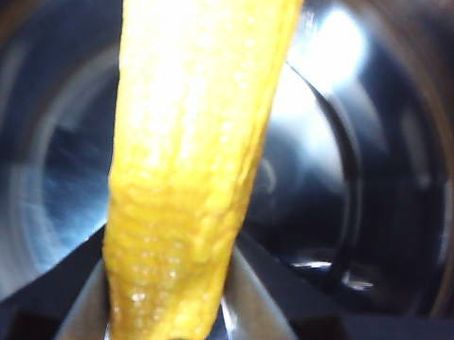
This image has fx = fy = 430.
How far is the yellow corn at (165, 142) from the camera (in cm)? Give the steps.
Physical span ≈ 3.7 cm
Endpoints: (114, 139), (260, 150)
Span in the image = √((260 − 114)² + (150 − 139)²) = 146 px
Depth = focal length × physical span ÷ span in the image = 430 × 3.7 ÷ 146 = 10.9 cm
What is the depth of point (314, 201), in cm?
17.2
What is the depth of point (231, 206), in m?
0.108
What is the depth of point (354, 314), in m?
0.082
